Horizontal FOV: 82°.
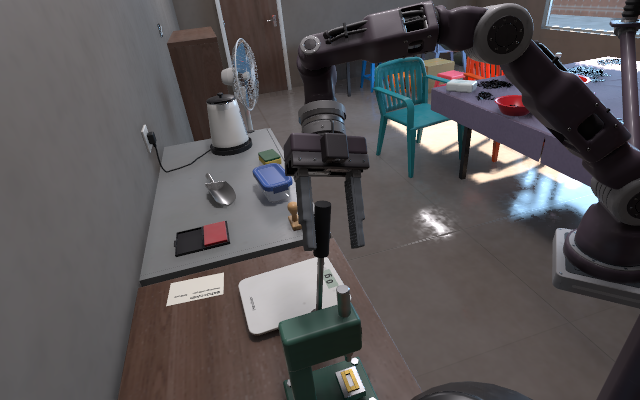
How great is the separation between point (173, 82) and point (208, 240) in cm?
216.5

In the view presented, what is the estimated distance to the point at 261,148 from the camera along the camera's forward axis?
5.187 feet

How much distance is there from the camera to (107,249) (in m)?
0.76

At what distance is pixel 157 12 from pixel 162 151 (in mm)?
1727

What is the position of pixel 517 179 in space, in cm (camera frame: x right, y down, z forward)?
(151.9, -15.8, 283.3)

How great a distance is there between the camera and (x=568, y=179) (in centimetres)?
276.6

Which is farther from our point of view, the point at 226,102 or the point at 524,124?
the point at 524,124

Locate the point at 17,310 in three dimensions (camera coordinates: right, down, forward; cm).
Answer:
(-36.4, 13.3, 44.3)

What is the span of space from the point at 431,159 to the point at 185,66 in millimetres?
2227

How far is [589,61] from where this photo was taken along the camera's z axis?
9.136 ft

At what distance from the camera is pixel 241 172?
54.82 inches

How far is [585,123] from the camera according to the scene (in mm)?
514

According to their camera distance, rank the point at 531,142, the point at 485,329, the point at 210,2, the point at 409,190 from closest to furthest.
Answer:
the point at 485,329
the point at 531,142
the point at 409,190
the point at 210,2

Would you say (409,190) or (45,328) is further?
(409,190)

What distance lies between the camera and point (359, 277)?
2065 mm

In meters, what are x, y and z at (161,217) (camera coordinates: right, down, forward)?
(-0.499, 0.055, 1.161)

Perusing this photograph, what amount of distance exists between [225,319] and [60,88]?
0.56 meters

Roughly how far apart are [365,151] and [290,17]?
5.64 metres

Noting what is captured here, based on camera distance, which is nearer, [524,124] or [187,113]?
[524,124]

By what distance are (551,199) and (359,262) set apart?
147.6cm

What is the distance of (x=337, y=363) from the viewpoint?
64.7 centimetres

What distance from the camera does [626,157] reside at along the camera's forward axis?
52.5 cm

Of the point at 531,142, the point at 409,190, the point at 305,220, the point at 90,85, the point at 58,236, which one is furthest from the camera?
the point at 409,190
